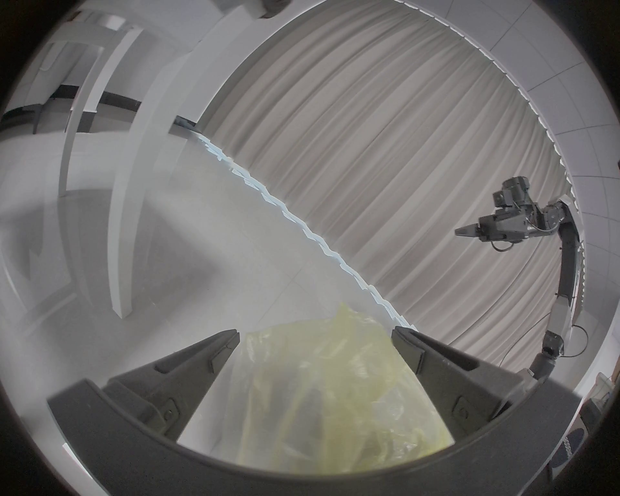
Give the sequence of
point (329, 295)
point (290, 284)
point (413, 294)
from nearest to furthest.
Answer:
point (290, 284) → point (329, 295) → point (413, 294)

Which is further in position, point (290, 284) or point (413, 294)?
point (413, 294)

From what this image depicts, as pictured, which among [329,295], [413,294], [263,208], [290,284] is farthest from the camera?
[413,294]

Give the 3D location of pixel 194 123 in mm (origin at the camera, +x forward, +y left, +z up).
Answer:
(1236, 1180, 1280)

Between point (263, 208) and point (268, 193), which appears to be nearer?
point (263, 208)

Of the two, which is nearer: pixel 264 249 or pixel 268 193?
pixel 264 249

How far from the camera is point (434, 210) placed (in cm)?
104.5

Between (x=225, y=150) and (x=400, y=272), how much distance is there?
5.918ft

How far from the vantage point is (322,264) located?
0.985m

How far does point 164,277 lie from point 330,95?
1551 millimetres

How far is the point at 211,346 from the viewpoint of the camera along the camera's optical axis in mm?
63

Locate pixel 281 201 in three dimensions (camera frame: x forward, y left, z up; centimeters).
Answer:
(130.9, 23.1, 38.7)

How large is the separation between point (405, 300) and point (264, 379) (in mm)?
1305

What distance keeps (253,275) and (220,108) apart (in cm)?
174.2

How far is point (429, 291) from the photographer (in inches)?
45.54

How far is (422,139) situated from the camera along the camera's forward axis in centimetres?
95.1

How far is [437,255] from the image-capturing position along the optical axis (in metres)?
1.097

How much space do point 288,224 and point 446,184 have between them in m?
1.213

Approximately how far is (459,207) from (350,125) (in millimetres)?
1038

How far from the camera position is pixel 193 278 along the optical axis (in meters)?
0.334

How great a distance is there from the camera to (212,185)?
76.3 cm

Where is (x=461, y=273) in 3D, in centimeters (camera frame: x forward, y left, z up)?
(106.3, -123.0, -19.7)

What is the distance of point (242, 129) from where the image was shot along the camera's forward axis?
119.1 centimetres
